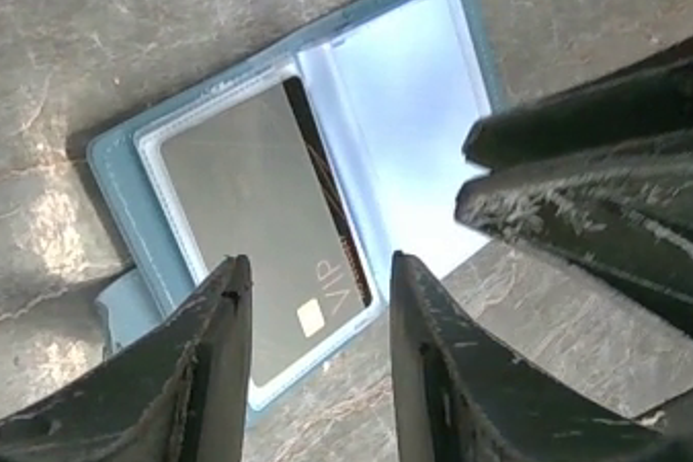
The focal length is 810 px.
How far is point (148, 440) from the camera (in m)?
0.069
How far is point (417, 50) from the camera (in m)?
0.277
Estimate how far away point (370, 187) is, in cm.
27.2
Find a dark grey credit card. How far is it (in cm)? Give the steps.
Position in the image: (265, 226)
Opposite edges: (226, 112), (321, 339)
Apparent size = sqrt((321 - 226)^2 + (339 - 112)^2) = 246 px
Actual size: about 8.2 cm
Depth = focal length * actual size / apparent size = 810 * 8.2 / 246 = 27.0 cm
